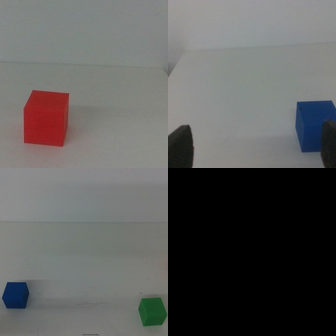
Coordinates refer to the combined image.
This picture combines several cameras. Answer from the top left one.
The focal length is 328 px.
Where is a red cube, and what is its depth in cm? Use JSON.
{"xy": [46, 118], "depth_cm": 40.5}
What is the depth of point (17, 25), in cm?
64.0
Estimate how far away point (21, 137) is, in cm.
42.9
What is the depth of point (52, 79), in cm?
58.7
